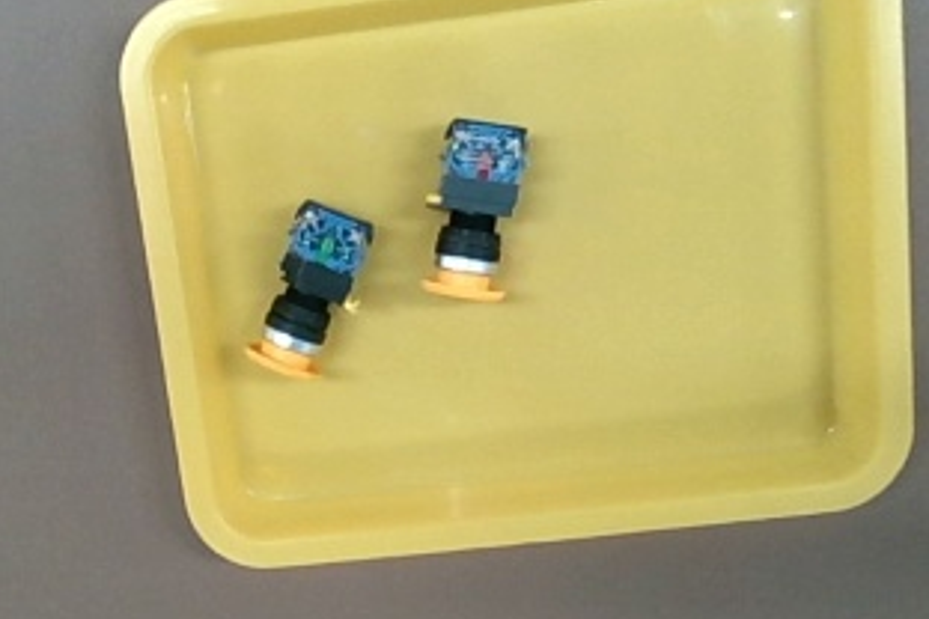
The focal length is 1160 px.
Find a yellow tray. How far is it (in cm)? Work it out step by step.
Position in the image: (692, 358)
Edges: (153, 283), (905, 200)
Span in pixels = √((905 − 153)² + (283 − 200)²) = 757 px
Actual span ≈ 33.3 cm
Depth = focal length × actual span ÷ span in pixels = 1160 × 33.3 ÷ 757 = 51.0 cm
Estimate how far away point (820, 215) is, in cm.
52.7
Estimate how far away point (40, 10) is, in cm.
52.9
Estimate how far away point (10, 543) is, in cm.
58.5
